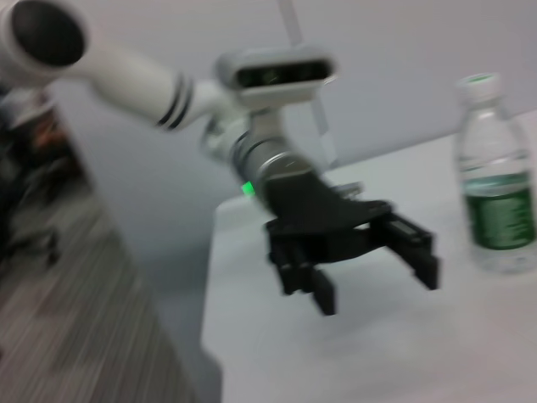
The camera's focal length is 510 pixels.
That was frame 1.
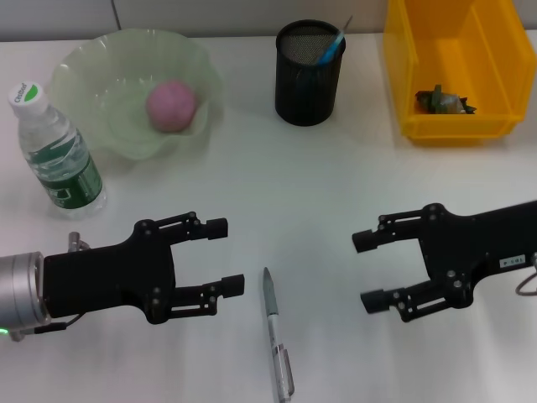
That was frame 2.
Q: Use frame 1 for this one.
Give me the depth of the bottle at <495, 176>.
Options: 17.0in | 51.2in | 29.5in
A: 17.0in
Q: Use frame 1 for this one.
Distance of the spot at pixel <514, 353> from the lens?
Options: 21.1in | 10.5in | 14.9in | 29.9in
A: 14.9in
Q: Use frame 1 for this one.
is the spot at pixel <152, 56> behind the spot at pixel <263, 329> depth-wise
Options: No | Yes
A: Yes
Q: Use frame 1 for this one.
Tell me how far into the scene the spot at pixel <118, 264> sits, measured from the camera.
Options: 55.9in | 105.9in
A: 105.9in
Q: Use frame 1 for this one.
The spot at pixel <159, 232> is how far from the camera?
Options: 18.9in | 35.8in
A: 35.8in
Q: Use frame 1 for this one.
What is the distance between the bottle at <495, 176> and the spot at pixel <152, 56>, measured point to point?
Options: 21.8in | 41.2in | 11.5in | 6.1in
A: 21.8in
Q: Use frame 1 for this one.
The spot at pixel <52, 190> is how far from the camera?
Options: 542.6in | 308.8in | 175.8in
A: 175.8in
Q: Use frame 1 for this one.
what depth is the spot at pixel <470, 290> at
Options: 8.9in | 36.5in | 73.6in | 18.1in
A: 18.1in
